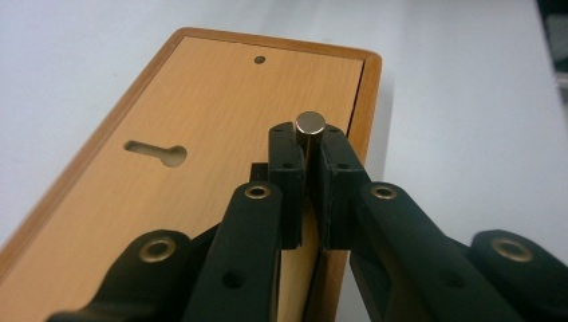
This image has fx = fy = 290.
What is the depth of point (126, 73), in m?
0.19
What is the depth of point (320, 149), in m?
0.09
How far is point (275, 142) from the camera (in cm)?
9.5
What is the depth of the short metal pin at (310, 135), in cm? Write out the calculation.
Physical span ≈ 1.6 cm
Edge pixels: (310, 112), (310, 161)
Span in pixels = 161 - 112 = 49 px
Distance from the camera = focal length · physical span / span in pixels = 290 · 1.6 / 49 = 9.5 cm
